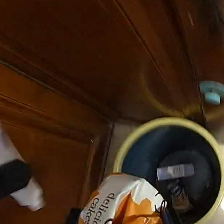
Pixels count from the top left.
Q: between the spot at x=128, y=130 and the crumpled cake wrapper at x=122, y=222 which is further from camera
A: spot at x=128, y=130
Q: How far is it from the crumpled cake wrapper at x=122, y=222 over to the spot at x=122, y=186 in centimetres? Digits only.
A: 1.7
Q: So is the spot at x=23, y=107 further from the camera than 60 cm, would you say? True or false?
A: false
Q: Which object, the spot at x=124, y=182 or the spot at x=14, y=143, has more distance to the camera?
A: spot at x=14, y=143
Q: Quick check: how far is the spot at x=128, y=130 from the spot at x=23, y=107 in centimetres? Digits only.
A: 39.0
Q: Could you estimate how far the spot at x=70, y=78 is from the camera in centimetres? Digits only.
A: 39.0
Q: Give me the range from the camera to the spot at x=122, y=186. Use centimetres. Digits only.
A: 10.0
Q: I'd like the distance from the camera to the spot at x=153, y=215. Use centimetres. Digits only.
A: 9.8
